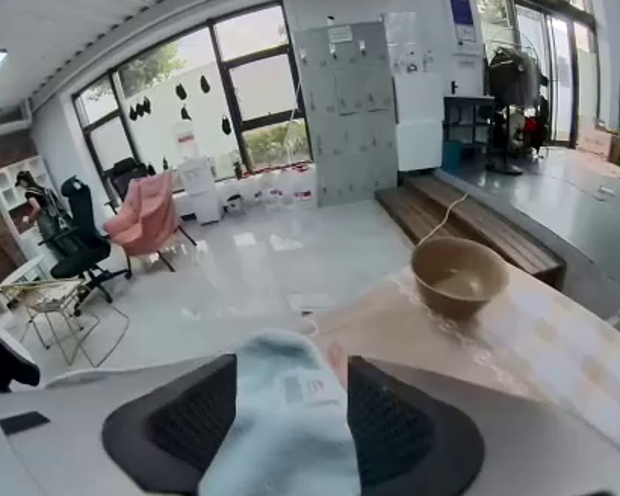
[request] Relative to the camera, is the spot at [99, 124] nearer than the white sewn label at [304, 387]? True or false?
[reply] false
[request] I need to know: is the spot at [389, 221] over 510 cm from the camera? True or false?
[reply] false
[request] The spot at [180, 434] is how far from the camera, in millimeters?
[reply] 52 mm
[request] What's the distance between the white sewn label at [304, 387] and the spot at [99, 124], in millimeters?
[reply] 4617 mm
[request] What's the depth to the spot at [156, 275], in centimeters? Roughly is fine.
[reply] 189 cm
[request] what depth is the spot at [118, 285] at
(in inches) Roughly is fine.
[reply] 72 in
